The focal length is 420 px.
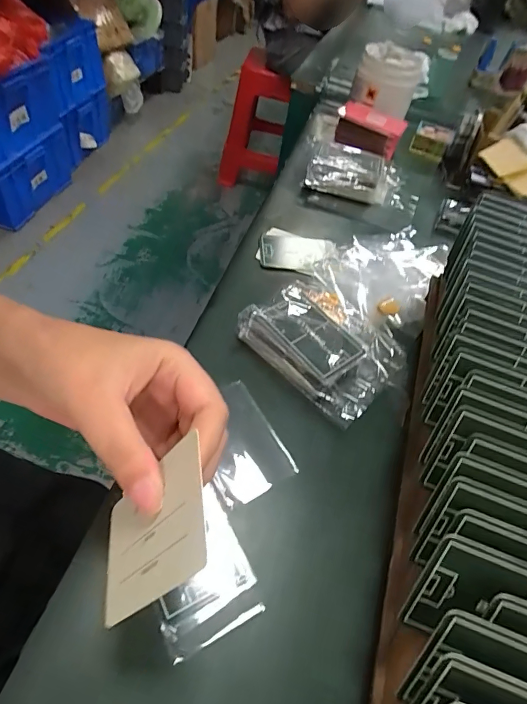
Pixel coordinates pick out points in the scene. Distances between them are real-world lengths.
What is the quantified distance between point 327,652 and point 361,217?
0.445 meters

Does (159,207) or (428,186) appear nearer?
(428,186)

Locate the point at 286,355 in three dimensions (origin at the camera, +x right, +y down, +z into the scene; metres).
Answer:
(0.019, 0.003, 0.342)

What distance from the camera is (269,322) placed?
345 mm

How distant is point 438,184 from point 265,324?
1.436 ft

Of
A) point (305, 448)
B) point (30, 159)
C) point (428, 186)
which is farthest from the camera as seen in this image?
point (30, 159)

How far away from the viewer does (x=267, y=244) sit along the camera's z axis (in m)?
0.452

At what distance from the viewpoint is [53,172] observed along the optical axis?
160.2 cm

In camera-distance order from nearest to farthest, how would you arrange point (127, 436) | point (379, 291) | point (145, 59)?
point (127, 436) < point (379, 291) < point (145, 59)

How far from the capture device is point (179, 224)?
1.658 metres

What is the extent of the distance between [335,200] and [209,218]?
138.7 cm

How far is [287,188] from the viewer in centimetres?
52.7

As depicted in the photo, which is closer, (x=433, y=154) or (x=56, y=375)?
(x=56, y=375)

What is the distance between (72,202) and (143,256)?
1.382ft

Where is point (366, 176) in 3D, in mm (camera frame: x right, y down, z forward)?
(130, -222, 526)

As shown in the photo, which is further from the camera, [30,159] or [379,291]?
[30,159]

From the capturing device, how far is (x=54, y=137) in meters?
1.556

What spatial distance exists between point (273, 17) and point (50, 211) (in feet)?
3.533

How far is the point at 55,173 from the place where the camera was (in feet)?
5.291

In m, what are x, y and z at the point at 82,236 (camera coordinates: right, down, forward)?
(-0.691, -0.439, 1.584)

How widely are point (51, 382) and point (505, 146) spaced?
654mm

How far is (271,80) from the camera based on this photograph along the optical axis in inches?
64.14

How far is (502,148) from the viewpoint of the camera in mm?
584
